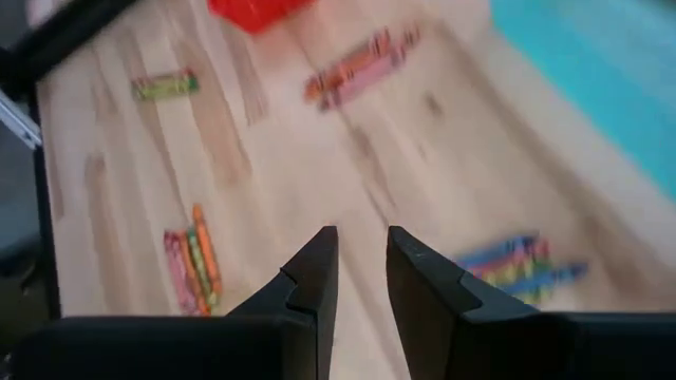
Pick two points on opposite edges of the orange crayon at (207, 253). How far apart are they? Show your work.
Actual size ≈ 9.3 cm
Endpoints: (194, 205), (219, 294)
Size in pixels = √((219 - 194)² + (294 - 205)²) = 92 px
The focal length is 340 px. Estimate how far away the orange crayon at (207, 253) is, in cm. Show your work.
Depth = focal length × actual size / size in pixels = 340 × 9.3 / 92 = 34.4 cm
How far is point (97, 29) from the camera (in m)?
0.47
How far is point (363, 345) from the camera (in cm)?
25.7
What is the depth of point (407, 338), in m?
0.09
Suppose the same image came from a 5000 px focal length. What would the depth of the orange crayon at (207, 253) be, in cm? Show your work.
Depth = focal length × actual size / size in pixels = 5000 × 9.3 / 92 = 505.4 cm
